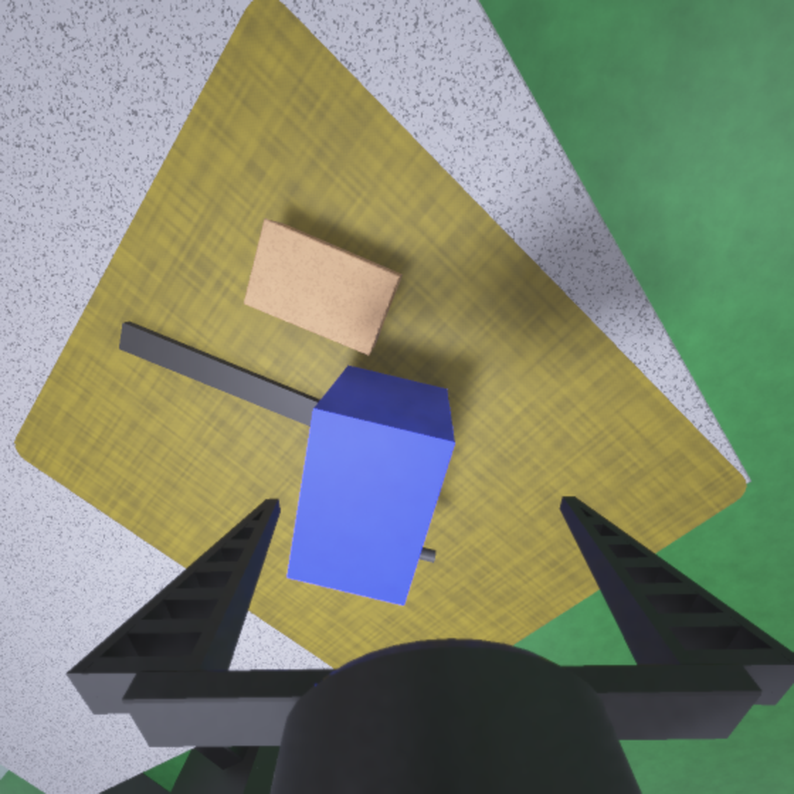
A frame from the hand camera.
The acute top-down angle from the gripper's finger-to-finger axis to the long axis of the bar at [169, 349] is 23 degrees.
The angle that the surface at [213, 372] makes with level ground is 0 degrees.
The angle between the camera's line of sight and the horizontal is 70 degrees.
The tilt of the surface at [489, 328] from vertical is 90 degrees.
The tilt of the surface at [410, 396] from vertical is 0 degrees.
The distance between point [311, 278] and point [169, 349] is 0.137 meters.
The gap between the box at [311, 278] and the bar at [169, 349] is 0.058 meters.
